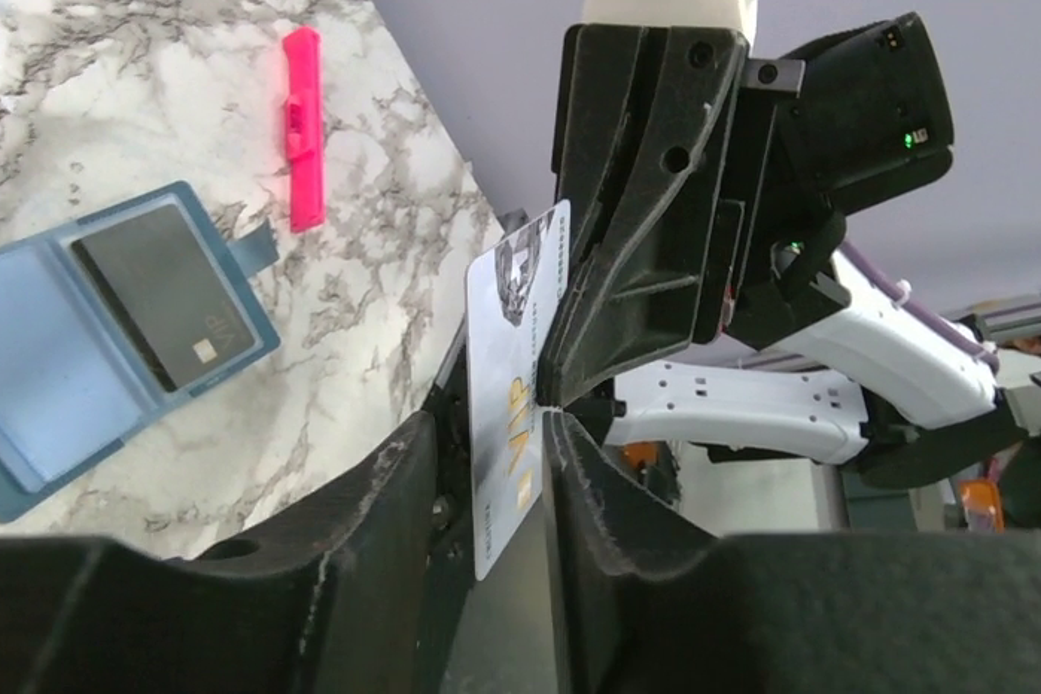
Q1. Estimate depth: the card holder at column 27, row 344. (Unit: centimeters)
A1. It's roughly 28.1 centimeters from the lens.

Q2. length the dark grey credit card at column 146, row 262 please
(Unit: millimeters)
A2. That's around 87 millimeters.

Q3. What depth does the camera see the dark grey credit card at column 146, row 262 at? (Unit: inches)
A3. Maybe 12.7 inches.

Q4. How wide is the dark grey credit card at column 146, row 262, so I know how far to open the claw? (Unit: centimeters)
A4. 5.4 centimeters wide.

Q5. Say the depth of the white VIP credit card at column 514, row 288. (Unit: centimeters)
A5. Its depth is about 14.4 centimeters.

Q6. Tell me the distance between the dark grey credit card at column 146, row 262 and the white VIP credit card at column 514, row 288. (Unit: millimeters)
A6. Best guess: 261 millimeters.

